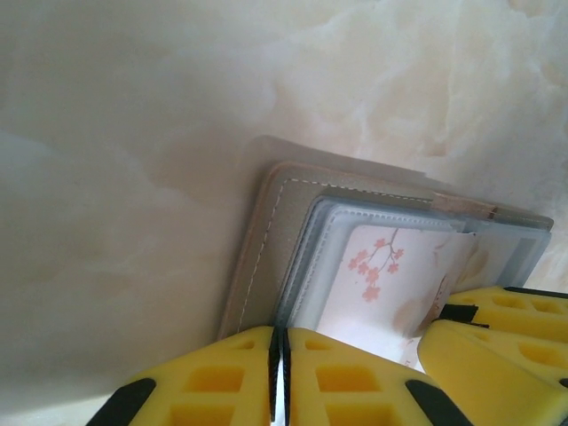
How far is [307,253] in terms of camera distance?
0.085 m

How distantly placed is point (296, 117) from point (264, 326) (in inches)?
2.02

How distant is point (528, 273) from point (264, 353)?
0.465ft

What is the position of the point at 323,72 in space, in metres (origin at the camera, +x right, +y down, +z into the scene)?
(0.010, -0.031, 0.075)

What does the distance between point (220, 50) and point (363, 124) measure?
40 mm

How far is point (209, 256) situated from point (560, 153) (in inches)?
6.17

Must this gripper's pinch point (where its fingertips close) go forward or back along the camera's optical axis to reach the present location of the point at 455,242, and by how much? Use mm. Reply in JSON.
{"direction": "forward", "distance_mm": 19}

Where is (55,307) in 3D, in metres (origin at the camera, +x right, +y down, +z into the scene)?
(-0.043, 0.018, 0.067)

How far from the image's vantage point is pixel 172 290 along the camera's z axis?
0.079 meters

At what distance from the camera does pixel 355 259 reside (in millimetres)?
92

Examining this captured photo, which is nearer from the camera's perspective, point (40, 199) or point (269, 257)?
point (40, 199)

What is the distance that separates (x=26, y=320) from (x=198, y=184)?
4.2 centimetres

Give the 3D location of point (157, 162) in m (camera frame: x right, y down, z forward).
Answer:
(-0.023, -0.010, 0.066)

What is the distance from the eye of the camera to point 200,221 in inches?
2.97

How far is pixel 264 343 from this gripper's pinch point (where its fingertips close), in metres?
0.016

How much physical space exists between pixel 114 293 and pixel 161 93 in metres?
0.042

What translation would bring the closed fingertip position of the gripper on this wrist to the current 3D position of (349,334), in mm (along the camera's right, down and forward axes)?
(20, 1, 10)

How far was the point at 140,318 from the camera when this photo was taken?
0.255 ft

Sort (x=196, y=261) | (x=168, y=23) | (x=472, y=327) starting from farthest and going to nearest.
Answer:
1. (x=472, y=327)
2. (x=196, y=261)
3. (x=168, y=23)

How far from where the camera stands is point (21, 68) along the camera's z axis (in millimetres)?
50

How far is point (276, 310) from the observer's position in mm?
89

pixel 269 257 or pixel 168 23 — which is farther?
pixel 269 257

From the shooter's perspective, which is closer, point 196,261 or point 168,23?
point 168,23

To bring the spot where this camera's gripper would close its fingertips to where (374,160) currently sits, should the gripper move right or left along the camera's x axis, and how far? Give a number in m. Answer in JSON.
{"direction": "right", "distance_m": 0.025}

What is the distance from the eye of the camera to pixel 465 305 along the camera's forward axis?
0.399 feet

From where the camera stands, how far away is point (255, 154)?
75 mm

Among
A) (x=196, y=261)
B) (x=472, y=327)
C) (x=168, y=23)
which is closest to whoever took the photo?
(x=168, y=23)
